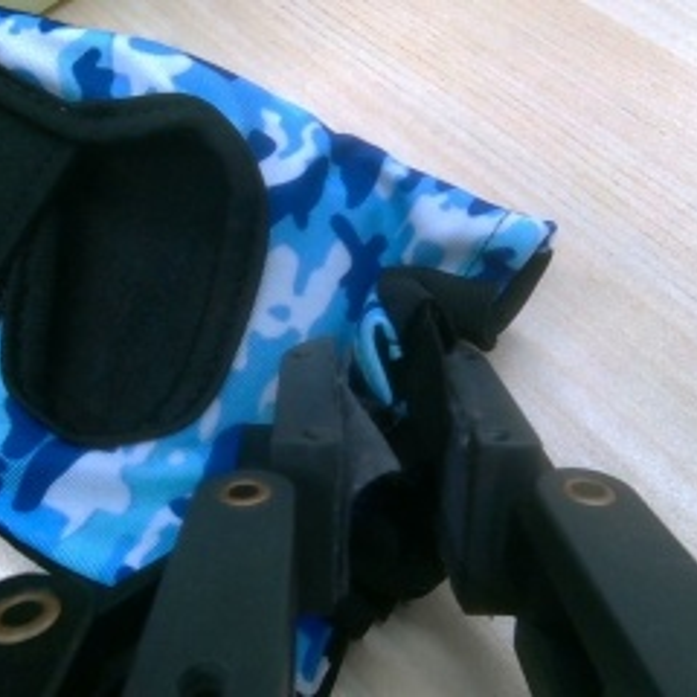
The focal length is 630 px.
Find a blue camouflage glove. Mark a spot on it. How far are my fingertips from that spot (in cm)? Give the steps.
Where the fingertips would meet: pixel (368, 385), depth ≈ 11.2 cm
Blue camouflage glove: pixel (143, 277), depth ≈ 8.8 cm
Ahead = object depth − fingertip depth = 8.8 − 11.2 = -2.4 cm
Right of the fingertips ≈ -3.3 cm
Down from the fingertips ≈ -1.6 cm
Straight-line distance = √(ahead² + right² + down²) = √((-2.4)² + (-3.3)² + (-1.6)²) = 4.4 cm
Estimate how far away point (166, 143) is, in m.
0.084
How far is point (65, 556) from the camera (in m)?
0.082
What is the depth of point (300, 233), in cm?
8.8
